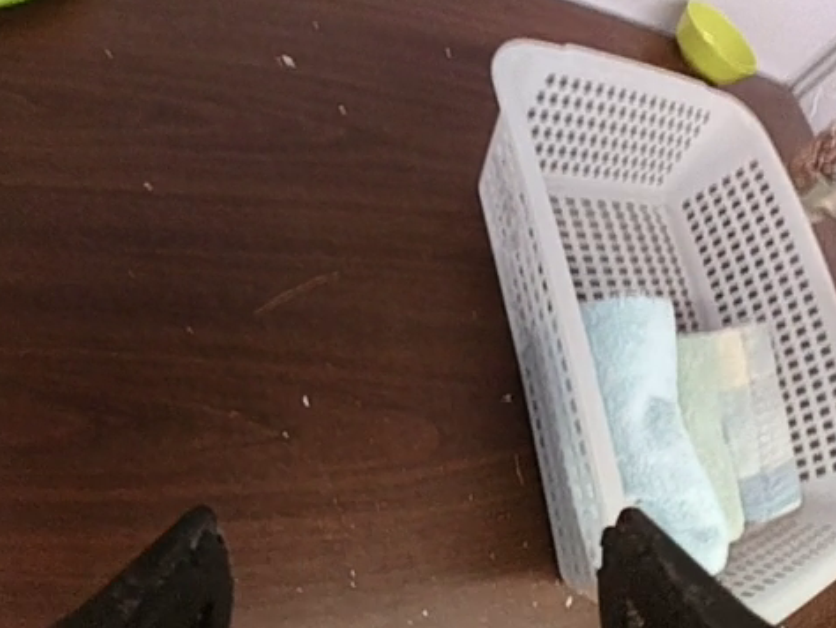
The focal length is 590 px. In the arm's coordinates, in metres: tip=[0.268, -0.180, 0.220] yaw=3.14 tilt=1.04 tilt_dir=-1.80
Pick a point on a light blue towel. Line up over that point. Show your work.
Light blue towel: at (630, 332)
Going straight down, the gripper lands at: (263, 558)
Gap right in the image ~ 0.159 m
Gap up in the image ~ 0.109 m
Image right, in the arm's axes = (cos(yaw), sin(yaw)) = (cos(3.14), sin(3.14)) = (-1.000, 0.002)
Image up, in the arm's axes = (-sin(yaw), cos(yaw)) = (-0.002, -1.000)
Move = gap right * image right + gap up * image up = 0.159 * (-1.000, 0.002) + 0.109 * (-0.002, -1.000) = (-0.159, -0.109) m
Target = tip + move = (0.268, -0.180) + (-0.159, -0.109) = (0.109, -0.289) m
Distance to move = sqrt((-0.159)**2 + (-0.109)**2) = 0.193 m
Lined up already (within 0.02 m)? 0.193 >= 0.02, so no
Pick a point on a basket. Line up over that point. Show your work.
Basket: at (630, 182)
Going straight down, the gripper lands at: (263, 558)
Gap right in the image ~ 0.257 m
Gap up in the image ~ 0.284 m
Image right, in the arm's axes = (cos(yaw), sin(yaw)) = (cos(3.14), sin(3.14)) = (-1.000, 0.002)
Image up, in the arm's axes = (-sin(yaw), cos(yaw)) = (-0.002, -1.000)
Move = gap right * image right + gap up * image up = 0.257 * (-1.000, 0.002) + 0.284 * (-0.002, -1.000) = (-0.258, -0.283) m
Target = tip + move = (0.268, -0.180) + (-0.258, -0.283) = (0.010, -0.463) m
Distance to move = sqrt((-0.258)**2 + (-0.283)**2) = 0.383 m
Lined up already (within 0.02 m)? 0.383 >= 0.02, so no
